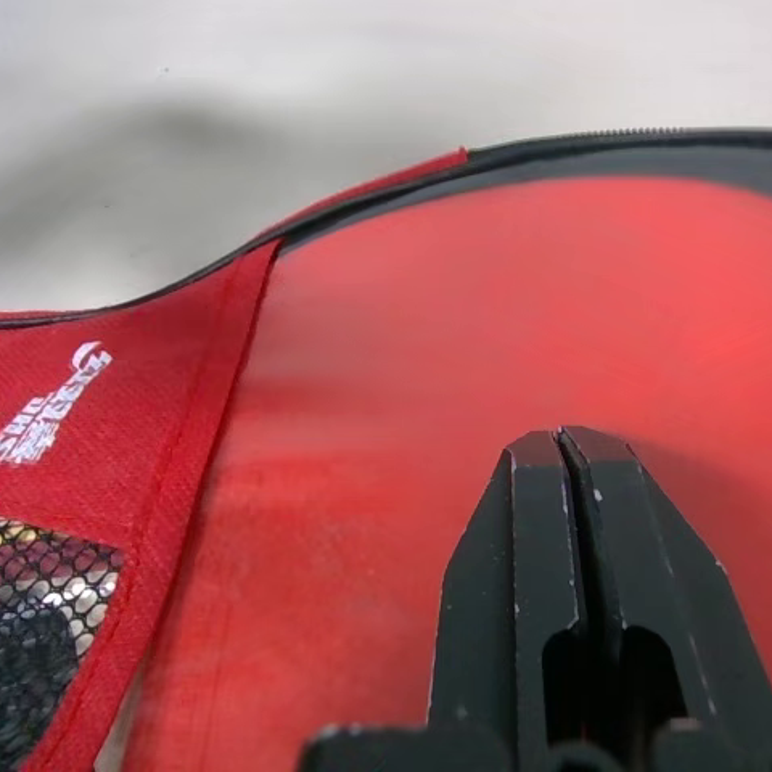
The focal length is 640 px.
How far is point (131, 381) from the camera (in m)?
0.132
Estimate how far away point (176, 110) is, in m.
0.264
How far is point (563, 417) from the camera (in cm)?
11.2
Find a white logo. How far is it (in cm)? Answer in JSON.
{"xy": [50, 404], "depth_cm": 12.9}
